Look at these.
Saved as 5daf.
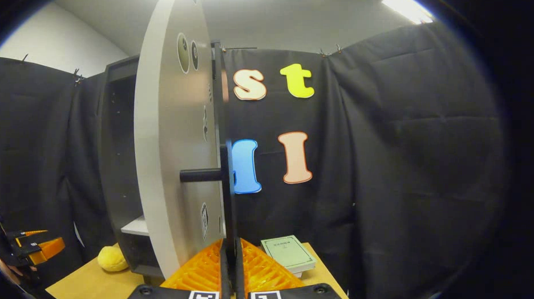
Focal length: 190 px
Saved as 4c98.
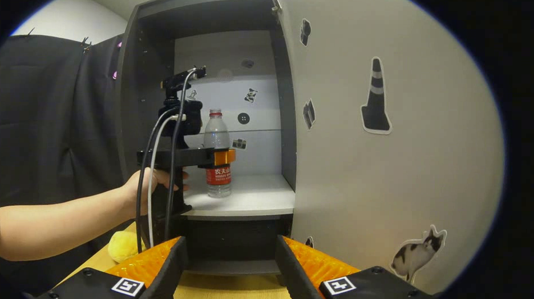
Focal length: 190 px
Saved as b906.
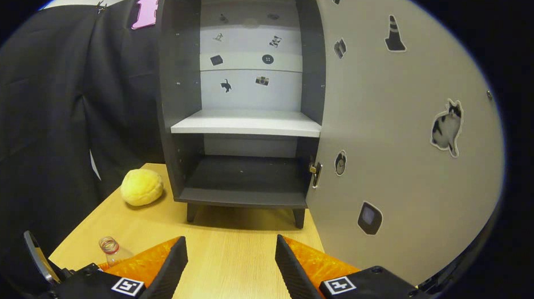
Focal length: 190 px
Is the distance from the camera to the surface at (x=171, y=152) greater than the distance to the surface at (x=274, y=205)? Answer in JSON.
{"estimate": false}
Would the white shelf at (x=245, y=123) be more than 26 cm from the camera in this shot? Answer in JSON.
{"estimate": true}
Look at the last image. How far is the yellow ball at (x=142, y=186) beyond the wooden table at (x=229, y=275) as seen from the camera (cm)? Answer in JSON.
{"estimate_cm": 16.6}
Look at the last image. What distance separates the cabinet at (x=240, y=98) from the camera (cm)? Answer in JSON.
{"estimate_cm": 58.8}
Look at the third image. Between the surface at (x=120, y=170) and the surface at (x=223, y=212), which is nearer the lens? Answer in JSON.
{"estimate": "surface at (x=223, y=212)"}
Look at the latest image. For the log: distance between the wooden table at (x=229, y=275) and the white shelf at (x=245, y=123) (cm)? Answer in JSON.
{"estimate_cm": 39.0}
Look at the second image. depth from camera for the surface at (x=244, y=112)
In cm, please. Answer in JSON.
{"estimate_cm": 56.7}
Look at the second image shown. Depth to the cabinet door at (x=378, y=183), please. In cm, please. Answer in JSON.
{"estimate_cm": 11.9}
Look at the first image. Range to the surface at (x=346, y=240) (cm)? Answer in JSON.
{"estimate_cm": 80.0}
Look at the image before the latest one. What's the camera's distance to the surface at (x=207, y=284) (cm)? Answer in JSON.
{"estimate_cm": 36.5}
